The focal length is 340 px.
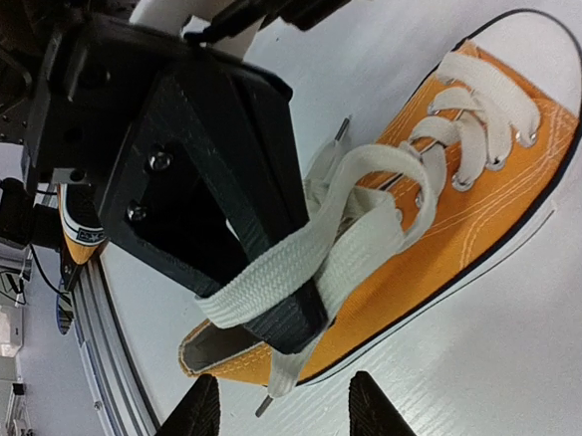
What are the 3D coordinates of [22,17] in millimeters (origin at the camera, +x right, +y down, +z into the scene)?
(-117, -87, 99)

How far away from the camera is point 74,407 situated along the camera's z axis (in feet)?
1.205

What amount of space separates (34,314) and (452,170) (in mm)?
763

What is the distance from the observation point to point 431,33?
19.2cm

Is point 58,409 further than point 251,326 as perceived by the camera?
Yes

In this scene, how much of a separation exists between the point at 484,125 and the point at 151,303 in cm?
30.2

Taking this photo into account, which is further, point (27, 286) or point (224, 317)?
point (27, 286)

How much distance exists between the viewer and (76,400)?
0.365 m

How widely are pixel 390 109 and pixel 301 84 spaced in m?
0.082

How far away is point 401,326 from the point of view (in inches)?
6.52

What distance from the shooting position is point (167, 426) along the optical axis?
0.065 metres

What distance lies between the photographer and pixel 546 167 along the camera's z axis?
0.363 ft

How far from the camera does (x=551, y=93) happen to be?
0.352ft

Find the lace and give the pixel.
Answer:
(373, 203)

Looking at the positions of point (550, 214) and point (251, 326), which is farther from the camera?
point (550, 214)

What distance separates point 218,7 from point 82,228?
1.130ft

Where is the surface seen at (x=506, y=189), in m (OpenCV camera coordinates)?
(0.085, -0.011, 0.117)

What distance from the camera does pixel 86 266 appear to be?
400 mm
